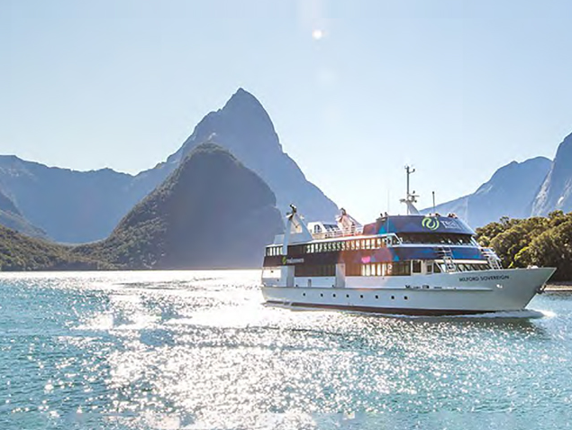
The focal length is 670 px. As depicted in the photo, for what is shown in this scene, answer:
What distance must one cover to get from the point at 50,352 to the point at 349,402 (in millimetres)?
31339

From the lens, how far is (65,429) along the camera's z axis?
3049 cm

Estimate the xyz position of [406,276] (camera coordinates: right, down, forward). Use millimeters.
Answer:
(13302, 6763, 72420)

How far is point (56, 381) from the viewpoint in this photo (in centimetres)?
4256

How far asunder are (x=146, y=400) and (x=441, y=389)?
16.1 metres

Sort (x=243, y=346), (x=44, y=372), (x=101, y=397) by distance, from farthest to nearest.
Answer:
(x=243, y=346), (x=44, y=372), (x=101, y=397)

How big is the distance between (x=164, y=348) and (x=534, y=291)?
3711 centimetres

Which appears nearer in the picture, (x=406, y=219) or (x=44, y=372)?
(x=44, y=372)

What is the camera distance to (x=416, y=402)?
34.0 metres

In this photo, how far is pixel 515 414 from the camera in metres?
30.9

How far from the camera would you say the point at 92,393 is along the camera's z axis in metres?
38.5

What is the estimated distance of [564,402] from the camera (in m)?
33.0

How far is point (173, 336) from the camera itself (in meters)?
65.9

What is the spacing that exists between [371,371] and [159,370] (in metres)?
14.4

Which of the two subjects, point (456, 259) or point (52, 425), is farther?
point (456, 259)

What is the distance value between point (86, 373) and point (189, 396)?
462 inches

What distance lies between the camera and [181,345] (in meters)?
58.7

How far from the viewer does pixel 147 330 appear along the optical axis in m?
73.0

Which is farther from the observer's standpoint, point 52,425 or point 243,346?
point 243,346

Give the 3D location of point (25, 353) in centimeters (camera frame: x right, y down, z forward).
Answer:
(-2082, 1116, 5550)

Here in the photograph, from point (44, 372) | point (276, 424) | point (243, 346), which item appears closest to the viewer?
point (276, 424)

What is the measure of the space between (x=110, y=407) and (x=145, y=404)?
172cm

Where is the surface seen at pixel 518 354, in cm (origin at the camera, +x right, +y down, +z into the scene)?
(1712, 1031, 4804)
